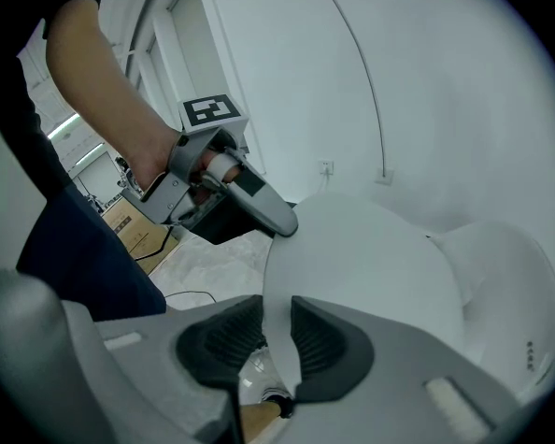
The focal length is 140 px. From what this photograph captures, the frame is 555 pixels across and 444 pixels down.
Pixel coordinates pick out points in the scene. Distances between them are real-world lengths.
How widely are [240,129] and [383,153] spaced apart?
784 mm

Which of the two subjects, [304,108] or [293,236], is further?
[304,108]

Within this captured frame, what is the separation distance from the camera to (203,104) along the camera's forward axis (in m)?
0.115

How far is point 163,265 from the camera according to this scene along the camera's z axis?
111.8 cm

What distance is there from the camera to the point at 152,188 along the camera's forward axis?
112mm

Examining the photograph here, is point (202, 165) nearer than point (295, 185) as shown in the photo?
Yes

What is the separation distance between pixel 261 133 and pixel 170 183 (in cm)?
103.6

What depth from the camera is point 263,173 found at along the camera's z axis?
118.9cm

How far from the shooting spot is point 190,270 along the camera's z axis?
3.317 feet

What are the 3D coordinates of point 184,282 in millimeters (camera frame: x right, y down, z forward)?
(-729, 473, 937)

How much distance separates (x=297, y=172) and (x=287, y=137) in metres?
0.253

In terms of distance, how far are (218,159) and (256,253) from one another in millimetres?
921

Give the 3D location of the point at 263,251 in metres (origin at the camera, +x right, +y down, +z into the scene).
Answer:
(-0.104, 0.215, 0.996)

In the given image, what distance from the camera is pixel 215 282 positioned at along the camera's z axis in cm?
88.8

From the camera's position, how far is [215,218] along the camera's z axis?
160 millimetres

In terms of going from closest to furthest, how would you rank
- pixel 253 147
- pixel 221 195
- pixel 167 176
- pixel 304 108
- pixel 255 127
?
pixel 167 176
pixel 221 195
pixel 304 108
pixel 255 127
pixel 253 147

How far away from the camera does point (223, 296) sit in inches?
31.51

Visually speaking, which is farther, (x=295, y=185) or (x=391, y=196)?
(x=295, y=185)

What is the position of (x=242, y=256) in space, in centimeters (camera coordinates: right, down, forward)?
(-25.8, 25.5, 100.6)

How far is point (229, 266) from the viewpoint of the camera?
95.9 cm

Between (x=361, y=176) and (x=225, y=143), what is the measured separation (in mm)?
843

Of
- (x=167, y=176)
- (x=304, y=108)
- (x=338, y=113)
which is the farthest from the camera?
(x=304, y=108)

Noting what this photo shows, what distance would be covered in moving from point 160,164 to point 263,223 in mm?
126
